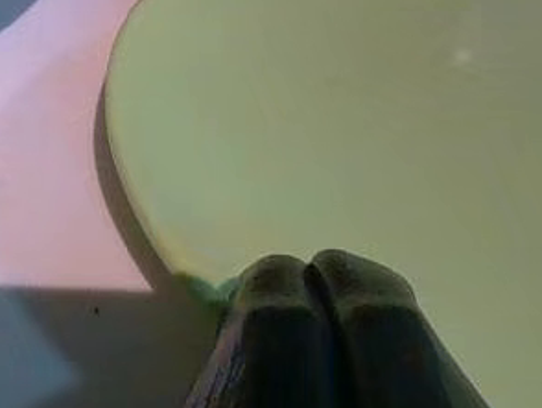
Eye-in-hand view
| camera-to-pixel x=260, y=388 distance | 6.5 centimetres |
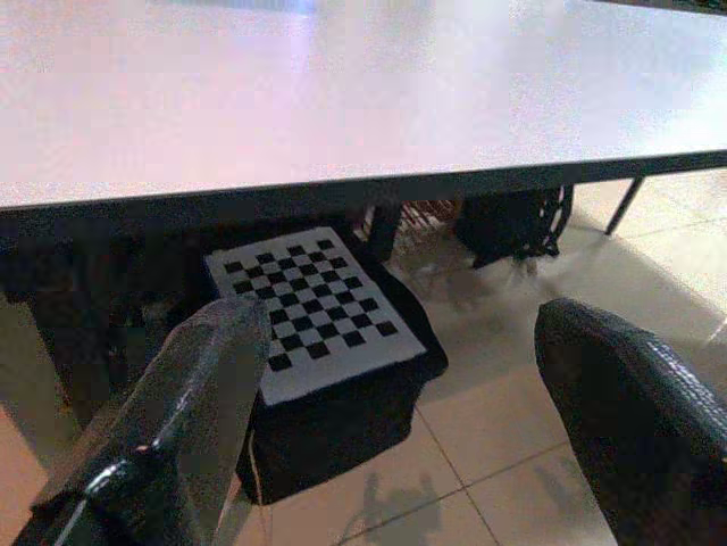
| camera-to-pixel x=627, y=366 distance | 7.1 centimetres |
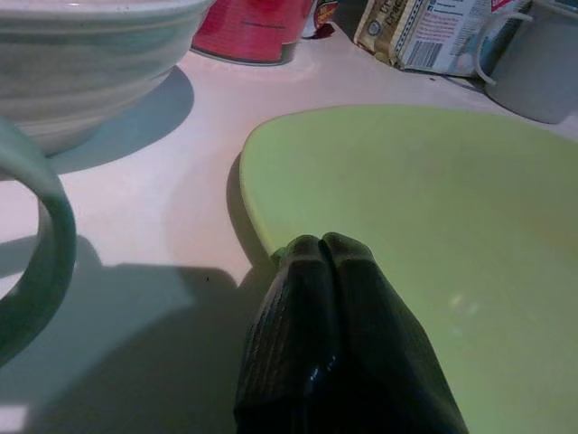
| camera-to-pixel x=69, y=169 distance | 13.9 centimetres |
